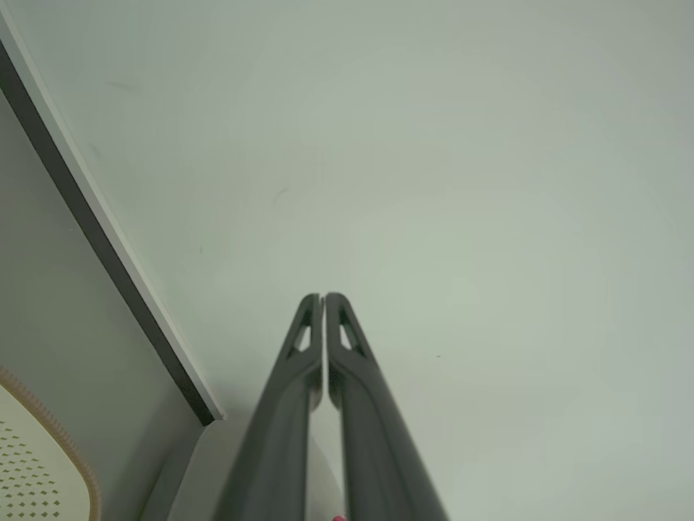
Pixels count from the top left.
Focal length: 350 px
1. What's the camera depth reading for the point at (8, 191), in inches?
18.6 inches
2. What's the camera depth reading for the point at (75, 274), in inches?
22.4 inches
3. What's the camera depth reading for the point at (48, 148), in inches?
20.7 inches
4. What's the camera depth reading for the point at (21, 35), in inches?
18.0 inches
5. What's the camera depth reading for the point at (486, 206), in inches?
23.4 inches
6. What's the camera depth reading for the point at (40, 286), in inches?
19.6 inches
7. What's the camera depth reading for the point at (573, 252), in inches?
24.9 inches
